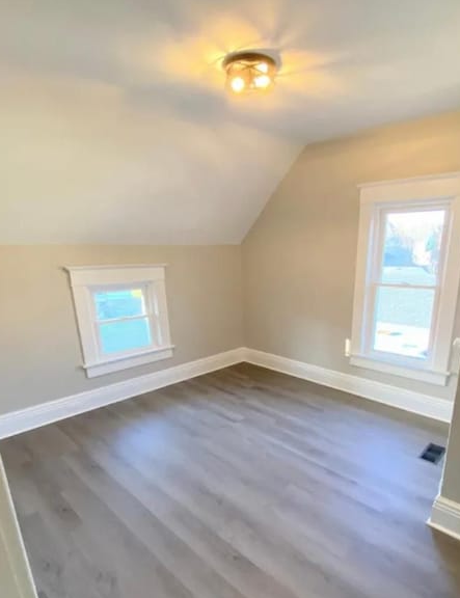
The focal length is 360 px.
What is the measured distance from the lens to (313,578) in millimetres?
1419

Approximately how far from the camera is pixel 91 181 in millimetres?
2743

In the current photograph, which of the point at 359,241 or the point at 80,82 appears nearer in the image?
the point at 80,82

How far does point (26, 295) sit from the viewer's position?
2.96m

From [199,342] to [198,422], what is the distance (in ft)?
4.13

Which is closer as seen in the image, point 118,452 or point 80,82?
point 80,82

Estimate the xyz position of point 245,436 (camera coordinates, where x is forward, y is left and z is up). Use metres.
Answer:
(2.64, -0.13, -1.07)

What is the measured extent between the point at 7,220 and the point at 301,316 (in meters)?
2.63

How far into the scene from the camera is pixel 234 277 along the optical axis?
4323 millimetres

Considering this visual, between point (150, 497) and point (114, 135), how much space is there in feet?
7.41

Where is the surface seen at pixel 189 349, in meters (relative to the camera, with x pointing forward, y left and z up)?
(3.98, 0.43, -0.59)

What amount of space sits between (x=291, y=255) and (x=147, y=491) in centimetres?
261

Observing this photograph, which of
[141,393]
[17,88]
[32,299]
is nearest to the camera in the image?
[17,88]

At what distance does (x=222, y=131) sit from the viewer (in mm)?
2842

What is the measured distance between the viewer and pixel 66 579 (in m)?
1.51

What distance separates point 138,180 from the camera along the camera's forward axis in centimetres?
293

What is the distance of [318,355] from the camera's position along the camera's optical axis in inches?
144

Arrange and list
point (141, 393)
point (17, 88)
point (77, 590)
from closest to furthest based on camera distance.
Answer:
1. point (77, 590)
2. point (17, 88)
3. point (141, 393)

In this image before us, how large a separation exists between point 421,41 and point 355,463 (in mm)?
2302

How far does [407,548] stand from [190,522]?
3.63ft

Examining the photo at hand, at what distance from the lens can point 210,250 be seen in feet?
13.4

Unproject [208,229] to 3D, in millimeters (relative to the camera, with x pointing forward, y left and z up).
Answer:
(3858, 204, 680)

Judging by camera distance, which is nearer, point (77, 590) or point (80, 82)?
point (77, 590)
